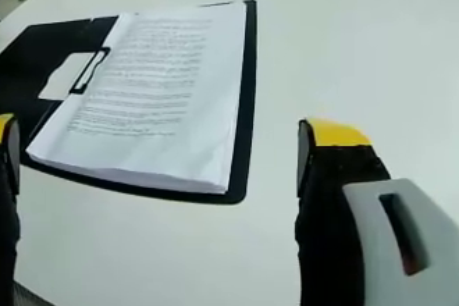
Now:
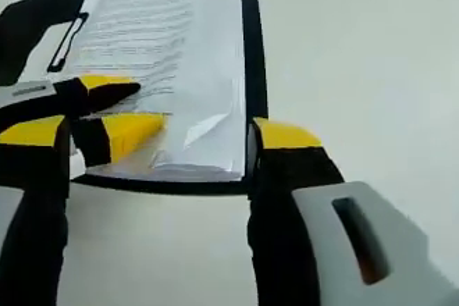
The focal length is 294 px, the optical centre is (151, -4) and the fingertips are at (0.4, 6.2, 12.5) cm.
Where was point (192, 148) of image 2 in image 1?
[189, 165]
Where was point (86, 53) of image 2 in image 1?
[107, 81]
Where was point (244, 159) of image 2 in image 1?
[228, 177]
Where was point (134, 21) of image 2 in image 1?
[150, 60]
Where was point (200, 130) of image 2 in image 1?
[198, 153]
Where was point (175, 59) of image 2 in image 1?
[184, 97]
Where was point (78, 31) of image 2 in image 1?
[101, 62]
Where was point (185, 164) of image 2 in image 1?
[182, 177]
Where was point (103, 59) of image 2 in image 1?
[121, 87]
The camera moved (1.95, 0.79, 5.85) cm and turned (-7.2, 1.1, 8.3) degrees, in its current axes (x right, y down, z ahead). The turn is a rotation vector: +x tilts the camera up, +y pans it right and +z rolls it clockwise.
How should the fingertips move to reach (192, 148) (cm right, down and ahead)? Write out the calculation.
In image 1: (189, 165)
Lens distortion: too large to triangulate
Estimated depth: about 17.1 cm
Right of the camera: about 2.7 cm
Down from the camera: about 9.8 cm
Offset = (right, down, depth) - fingertips = (2.7, 9.8, 17.1) - (0.4, 6.2, 12.5) = (2.3, 3.6, 4.6) cm
Would closing now pinch that exact spot? no
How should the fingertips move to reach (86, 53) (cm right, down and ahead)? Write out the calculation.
In image 1: (107, 81)
Lens distortion: small
Corrected for the turn = (107, 81) rotated by (7.2, -1.1, -8.3) degrees = (112, 48)
Disparity in x = 112 - 86 = 26 px
Pixels from centre = 112 - 151 = -39 px
Depth = (focal length * move right - pixels from centre * move ahead) / disparity = (294 * 1.95 - (-39) * 5.85) / 26 = (573.3 - (-228.15)) / 26 = 801.45 / 26 = 30.8 cm
Right of the camera: about -7.0 cm
Down from the camera: about 6.2 cm
Offset = (right, down, depth) - fingertips = (-7.0, 6.2, 30.8) - (0.4, 6.2, 12.5) = (-7.4, 0.0, 18.3) cm
Would closing now pinch that exact spot? no
